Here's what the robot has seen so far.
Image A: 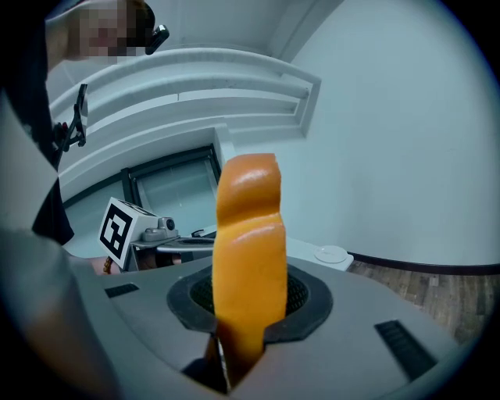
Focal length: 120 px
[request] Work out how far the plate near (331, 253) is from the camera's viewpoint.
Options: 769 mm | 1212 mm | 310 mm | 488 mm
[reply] 488 mm
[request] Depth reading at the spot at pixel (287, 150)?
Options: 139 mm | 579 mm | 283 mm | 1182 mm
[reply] 1182 mm
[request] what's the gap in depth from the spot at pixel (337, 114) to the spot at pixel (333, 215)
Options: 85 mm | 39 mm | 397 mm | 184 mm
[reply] 397 mm
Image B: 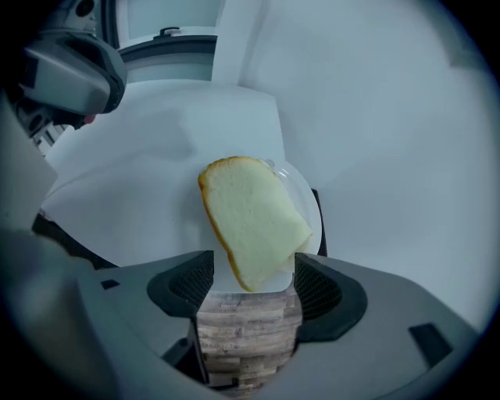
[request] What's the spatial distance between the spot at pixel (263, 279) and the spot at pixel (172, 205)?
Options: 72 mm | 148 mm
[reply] 148 mm
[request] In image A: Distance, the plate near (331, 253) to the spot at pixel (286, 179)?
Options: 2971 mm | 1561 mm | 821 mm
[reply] 821 mm
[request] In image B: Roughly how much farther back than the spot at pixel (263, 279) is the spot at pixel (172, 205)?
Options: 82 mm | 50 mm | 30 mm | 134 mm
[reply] 30 mm
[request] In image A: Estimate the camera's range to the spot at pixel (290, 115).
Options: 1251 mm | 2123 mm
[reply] 1251 mm
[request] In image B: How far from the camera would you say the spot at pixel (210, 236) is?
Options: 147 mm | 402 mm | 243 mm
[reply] 147 mm
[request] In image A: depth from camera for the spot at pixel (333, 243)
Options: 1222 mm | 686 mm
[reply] 1222 mm
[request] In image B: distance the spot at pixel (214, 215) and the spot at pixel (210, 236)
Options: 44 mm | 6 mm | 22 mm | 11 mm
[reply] 44 mm
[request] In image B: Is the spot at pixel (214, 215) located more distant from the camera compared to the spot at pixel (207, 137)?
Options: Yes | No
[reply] No
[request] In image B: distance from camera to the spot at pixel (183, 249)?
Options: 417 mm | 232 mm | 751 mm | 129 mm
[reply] 129 mm
